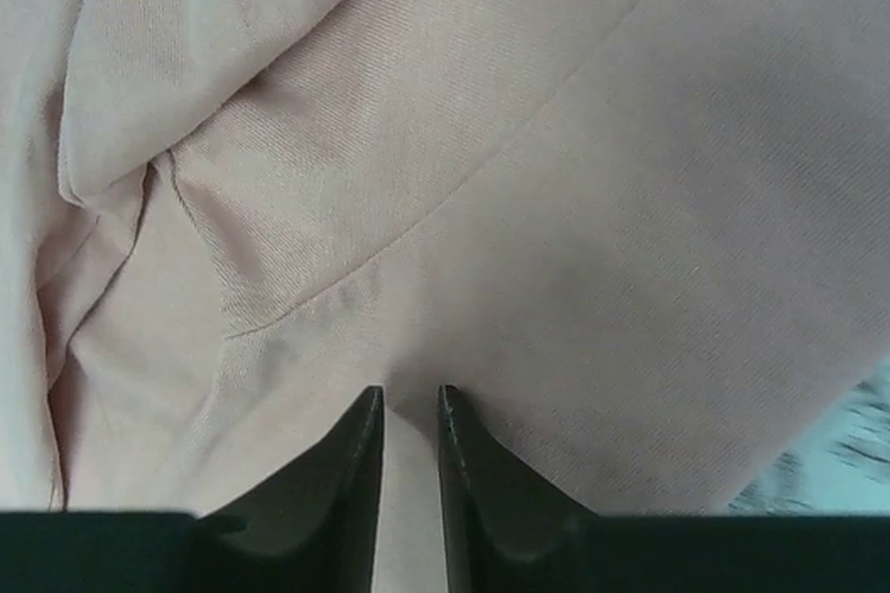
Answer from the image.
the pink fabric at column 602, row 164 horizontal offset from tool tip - Right by 37mm
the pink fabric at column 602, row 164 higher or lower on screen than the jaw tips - Higher
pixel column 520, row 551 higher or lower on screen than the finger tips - Lower
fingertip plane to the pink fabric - 23mm
